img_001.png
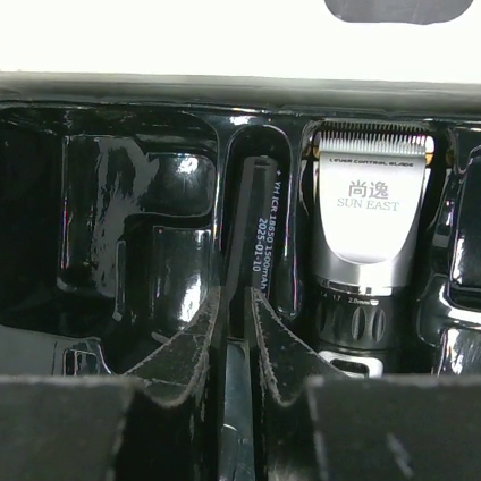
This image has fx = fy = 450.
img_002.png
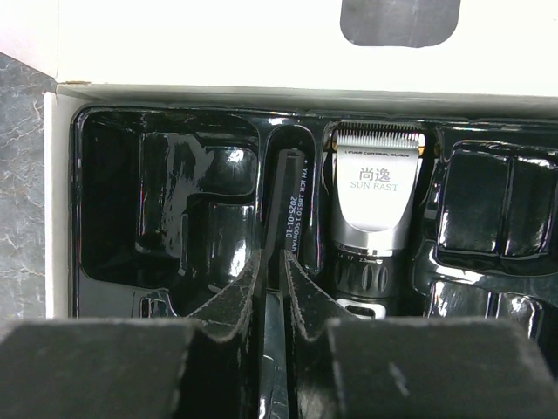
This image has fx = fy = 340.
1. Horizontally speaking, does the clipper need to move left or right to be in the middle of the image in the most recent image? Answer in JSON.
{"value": "left"}
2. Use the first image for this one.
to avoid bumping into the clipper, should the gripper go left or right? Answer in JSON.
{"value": "left"}
